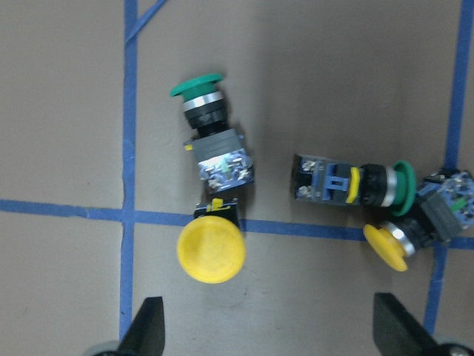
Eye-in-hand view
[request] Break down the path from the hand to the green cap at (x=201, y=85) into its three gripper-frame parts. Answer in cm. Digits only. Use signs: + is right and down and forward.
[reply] [-3.7, -11.0, 7.1]
